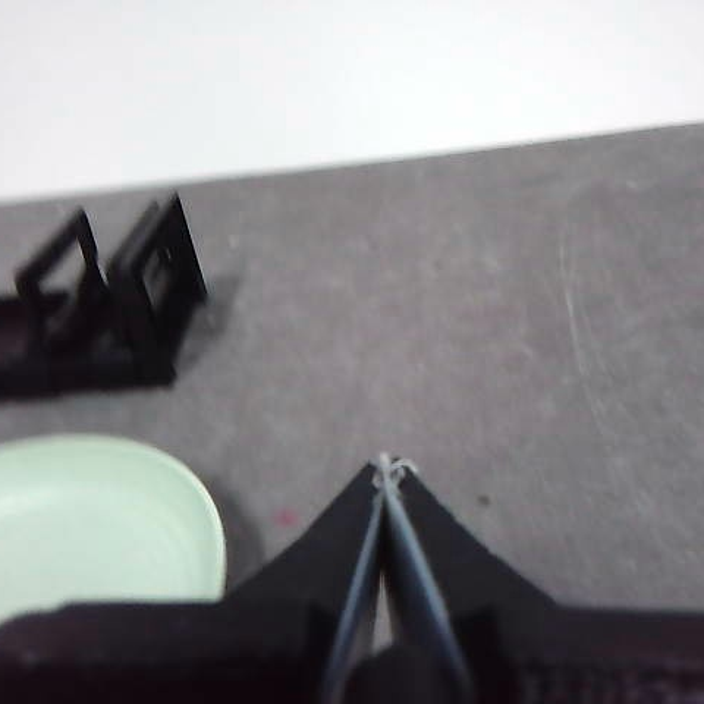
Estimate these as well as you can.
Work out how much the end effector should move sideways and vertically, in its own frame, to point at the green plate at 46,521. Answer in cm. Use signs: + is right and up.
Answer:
(-16.2, -11.6)
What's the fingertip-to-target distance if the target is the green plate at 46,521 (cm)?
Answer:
24.7
